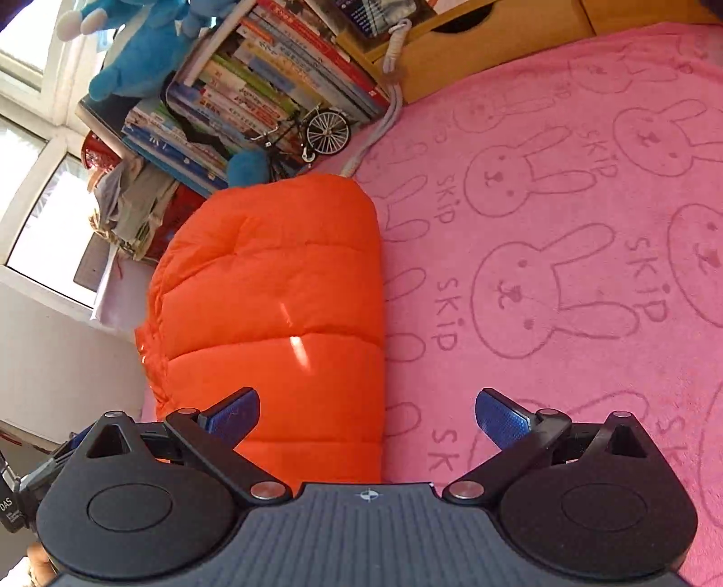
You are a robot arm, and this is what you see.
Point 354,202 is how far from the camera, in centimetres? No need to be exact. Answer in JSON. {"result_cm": 24}
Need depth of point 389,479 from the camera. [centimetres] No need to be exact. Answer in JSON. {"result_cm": 20}
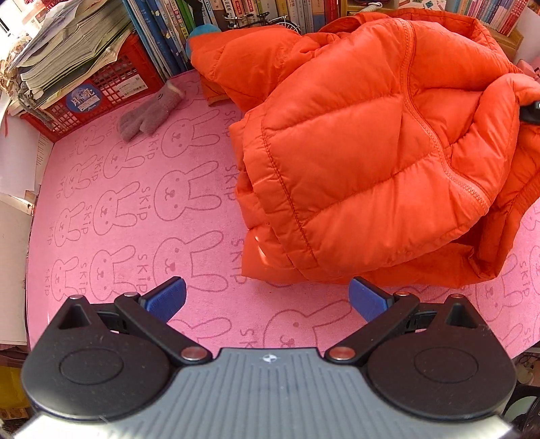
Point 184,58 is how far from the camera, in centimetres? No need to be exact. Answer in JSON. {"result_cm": 39}
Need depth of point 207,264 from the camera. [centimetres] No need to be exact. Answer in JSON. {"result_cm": 29}
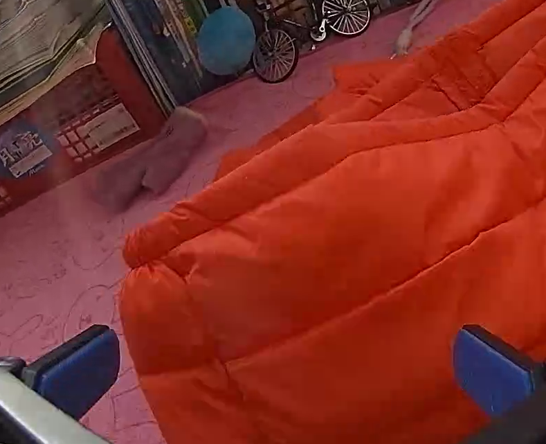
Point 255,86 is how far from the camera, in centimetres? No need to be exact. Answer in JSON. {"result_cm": 58}
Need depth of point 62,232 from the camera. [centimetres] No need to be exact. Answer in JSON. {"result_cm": 54}
